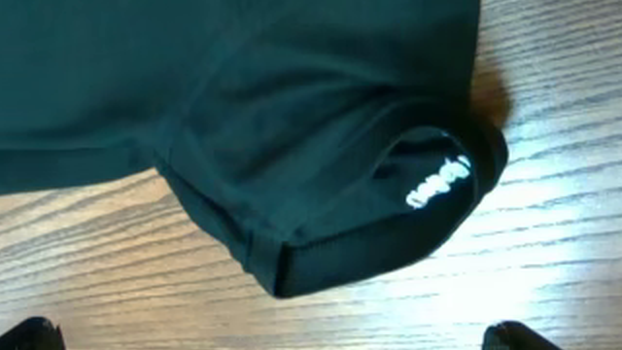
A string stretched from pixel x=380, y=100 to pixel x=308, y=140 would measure 34 millimeters.
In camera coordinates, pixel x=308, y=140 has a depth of 253 millimeters.
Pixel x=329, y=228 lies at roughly 275 millimeters from the camera.
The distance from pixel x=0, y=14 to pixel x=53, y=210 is 119 millimeters.
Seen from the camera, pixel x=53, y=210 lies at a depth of 352 millimeters.
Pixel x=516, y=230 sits 265 millimeters from the camera.
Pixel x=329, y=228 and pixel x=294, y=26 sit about 89 millimeters from each other.
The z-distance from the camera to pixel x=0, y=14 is 281 millimeters.
